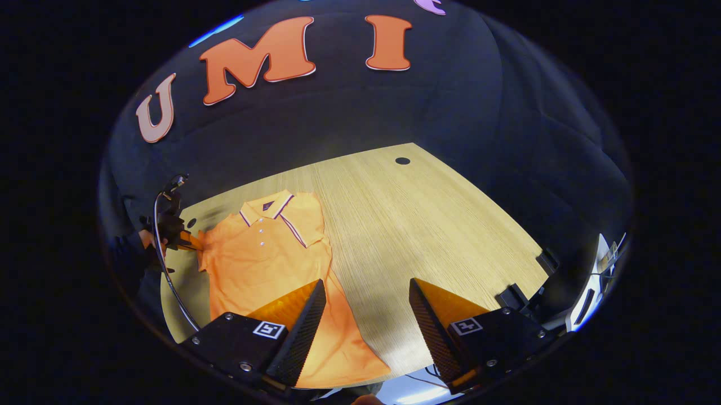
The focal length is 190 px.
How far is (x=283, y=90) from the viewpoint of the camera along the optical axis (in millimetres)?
380

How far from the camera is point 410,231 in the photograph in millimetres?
383

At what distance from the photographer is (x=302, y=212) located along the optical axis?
17.44 inches

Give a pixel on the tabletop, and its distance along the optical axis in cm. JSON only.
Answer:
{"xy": [417, 219], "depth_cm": 40.7}

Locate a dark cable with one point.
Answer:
(163, 264)

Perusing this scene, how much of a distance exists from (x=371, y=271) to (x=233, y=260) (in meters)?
0.322

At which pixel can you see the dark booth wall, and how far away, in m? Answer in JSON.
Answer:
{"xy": [450, 107], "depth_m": 0.561}

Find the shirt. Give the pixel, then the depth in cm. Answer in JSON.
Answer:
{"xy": [265, 264], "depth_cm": 32.8}

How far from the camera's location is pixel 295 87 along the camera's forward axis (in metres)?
0.385

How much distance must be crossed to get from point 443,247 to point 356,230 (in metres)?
0.194

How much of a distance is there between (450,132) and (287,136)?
2.115 ft

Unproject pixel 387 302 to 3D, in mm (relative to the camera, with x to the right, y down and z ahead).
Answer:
(44, 185, 269)

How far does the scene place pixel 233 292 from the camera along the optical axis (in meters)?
0.265

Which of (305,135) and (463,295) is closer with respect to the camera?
(463,295)

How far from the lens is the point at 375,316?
25.0 centimetres

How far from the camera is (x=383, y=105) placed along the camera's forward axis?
52.5 cm

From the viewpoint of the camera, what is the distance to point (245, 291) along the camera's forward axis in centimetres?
27.3

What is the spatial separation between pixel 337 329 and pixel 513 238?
17.57 inches

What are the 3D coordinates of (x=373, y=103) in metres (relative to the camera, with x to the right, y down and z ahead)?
(0.040, -0.390, 0.511)

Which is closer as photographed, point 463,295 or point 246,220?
point 463,295

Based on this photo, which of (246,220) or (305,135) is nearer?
(246,220)
